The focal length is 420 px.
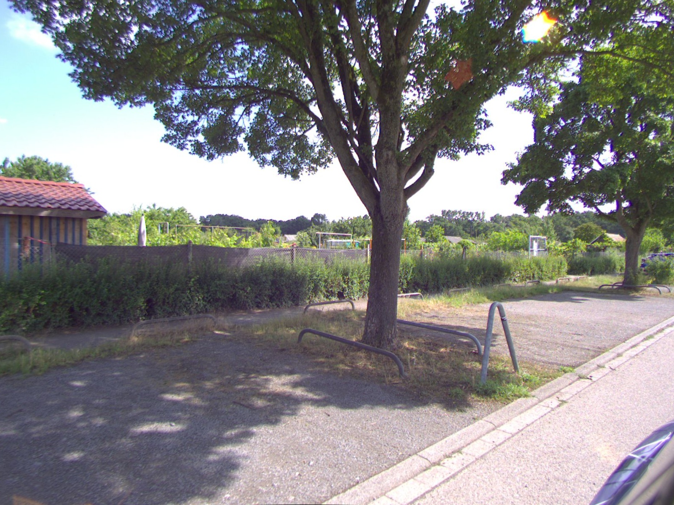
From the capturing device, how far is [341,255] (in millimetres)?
13142

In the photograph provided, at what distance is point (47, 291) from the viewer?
23.0ft

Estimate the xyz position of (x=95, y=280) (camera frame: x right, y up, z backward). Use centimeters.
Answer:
(-462, -51, -767)

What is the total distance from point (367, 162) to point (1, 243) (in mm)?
8171

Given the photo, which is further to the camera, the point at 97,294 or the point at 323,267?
the point at 323,267

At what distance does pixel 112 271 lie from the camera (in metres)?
8.09

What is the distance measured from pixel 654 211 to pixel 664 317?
24.2 ft

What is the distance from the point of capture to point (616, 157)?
15677 mm

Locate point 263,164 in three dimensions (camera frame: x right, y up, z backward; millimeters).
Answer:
(-1705, 1956, -9517)

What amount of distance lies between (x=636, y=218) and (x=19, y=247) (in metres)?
19.5

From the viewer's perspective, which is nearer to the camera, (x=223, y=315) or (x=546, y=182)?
(x=223, y=315)

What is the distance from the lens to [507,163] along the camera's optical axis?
18.8m

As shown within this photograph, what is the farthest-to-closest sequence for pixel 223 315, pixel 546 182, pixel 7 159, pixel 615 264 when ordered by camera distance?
pixel 7 159 > pixel 615 264 > pixel 546 182 > pixel 223 315

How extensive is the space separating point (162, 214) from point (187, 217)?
2.83 meters

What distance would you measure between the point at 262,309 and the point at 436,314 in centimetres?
409

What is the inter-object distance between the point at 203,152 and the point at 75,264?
3.24 metres

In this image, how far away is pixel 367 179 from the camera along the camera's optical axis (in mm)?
5923

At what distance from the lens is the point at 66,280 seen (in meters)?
7.28

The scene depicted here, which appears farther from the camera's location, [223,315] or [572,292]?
[572,292]

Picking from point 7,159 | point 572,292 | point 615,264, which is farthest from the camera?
point 7,159

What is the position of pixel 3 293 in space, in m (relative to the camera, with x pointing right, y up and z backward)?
(-5.49, -0.64, -6.50)

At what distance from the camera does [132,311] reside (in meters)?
7.98

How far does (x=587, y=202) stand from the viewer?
19351 mm
